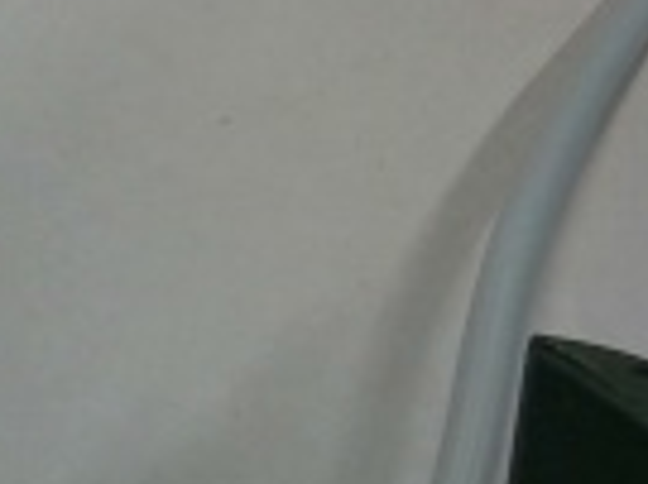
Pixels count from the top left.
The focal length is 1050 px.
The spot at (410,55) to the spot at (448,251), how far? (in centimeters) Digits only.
3.8

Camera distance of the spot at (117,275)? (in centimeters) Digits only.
16.1

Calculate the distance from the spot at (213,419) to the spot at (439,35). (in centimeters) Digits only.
8.2

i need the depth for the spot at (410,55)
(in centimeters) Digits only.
19.1

